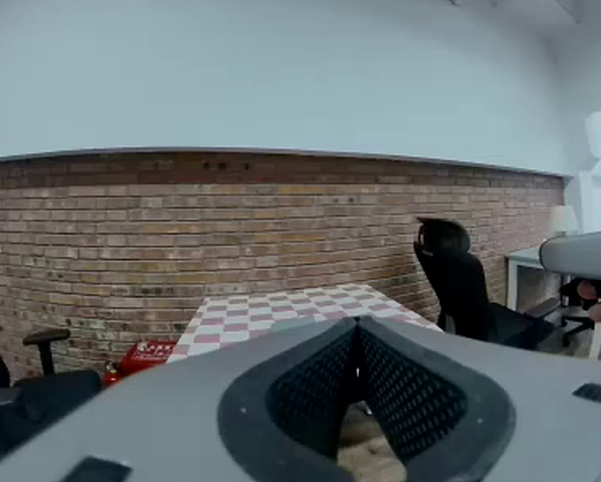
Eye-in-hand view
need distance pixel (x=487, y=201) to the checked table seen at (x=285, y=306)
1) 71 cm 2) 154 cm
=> 2)
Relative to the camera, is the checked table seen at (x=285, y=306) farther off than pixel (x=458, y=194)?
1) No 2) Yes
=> 1)
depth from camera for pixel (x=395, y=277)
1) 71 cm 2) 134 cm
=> 2)
